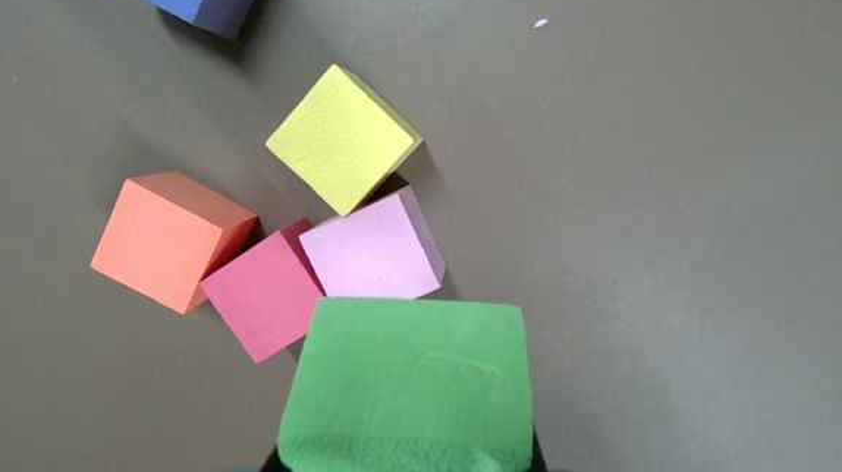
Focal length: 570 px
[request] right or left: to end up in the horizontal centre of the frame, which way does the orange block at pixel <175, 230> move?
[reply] right
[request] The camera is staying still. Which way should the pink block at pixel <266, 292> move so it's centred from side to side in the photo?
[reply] right
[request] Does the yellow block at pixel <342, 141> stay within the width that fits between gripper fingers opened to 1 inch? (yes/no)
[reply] No
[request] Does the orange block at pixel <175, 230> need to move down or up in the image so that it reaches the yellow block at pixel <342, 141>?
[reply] up
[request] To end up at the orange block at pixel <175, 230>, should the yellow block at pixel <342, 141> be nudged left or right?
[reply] left
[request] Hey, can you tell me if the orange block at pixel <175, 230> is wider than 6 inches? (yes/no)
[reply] No
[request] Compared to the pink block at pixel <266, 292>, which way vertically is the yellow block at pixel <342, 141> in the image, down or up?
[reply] up
